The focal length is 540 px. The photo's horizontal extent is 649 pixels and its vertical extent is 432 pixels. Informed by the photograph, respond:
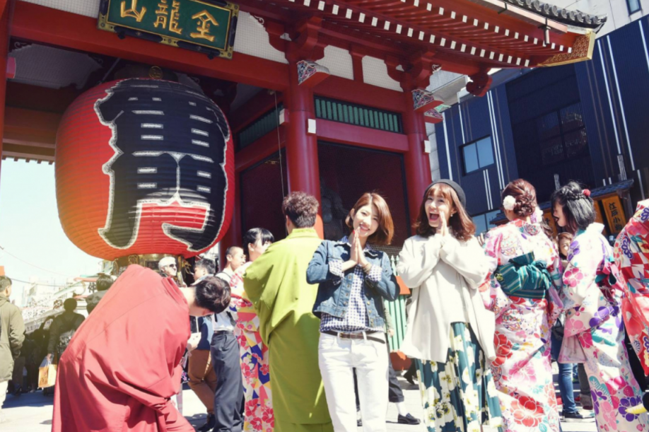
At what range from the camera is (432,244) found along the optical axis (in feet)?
9.80

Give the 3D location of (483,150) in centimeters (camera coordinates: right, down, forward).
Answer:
(569, -233, 1944)

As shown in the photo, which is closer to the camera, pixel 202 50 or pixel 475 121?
pixel 202 50

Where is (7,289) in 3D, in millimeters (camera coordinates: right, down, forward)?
(-3141, 727, 5416)

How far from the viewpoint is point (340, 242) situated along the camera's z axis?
125 inches

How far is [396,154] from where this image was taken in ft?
28.8

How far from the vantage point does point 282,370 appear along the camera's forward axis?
316 centimetres

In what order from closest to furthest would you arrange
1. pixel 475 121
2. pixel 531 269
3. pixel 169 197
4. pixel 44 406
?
pixel 531 269 → pixel 169 197 → pixel 44 406 → pixel 475 121

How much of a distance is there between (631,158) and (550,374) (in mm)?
14531

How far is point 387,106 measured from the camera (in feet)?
28.1

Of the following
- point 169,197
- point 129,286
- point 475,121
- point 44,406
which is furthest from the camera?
point 475,121

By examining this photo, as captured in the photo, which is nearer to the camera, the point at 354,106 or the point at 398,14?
the point at 398,14

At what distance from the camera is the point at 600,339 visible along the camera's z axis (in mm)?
3224

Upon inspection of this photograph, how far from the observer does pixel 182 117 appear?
6.23 metres

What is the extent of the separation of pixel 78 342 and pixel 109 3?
4.76m

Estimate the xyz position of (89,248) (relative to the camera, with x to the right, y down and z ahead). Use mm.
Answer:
(-2684, 370, 6232)

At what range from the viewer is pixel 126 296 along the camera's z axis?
259 cm

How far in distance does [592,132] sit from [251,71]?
41.5ft

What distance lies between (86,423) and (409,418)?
10.4 feet

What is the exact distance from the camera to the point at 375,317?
2.97 m

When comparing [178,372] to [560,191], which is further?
[560,191]

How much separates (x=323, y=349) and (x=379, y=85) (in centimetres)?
643

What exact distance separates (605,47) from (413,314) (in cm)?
1623
